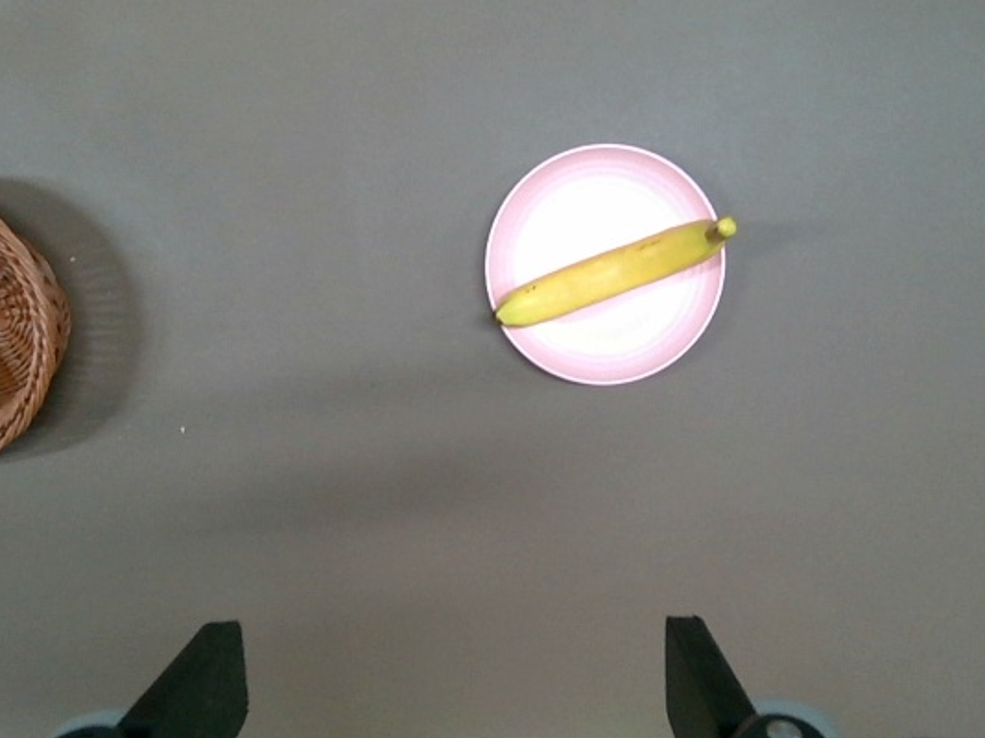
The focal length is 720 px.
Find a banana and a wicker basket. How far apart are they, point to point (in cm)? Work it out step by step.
Banana: at (648, 261), depth ~ 58.0 cm
Wicker basket: at (8, 297), depth ~ 61.8 cm
Offset across the image ~ 55.1 cm
Depth offset = 61.8 - 58.0 = 3.8 cm
Straight-line distance = sqrt(offset across the image**2 + depth offset**2) = sqrt(55.1**2 + 3.8**2) = 55.2 cm
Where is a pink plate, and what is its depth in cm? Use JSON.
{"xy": [594, 200], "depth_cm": 59.9}
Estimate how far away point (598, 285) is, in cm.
58.2
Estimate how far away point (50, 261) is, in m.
0.636
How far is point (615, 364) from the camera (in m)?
0.620
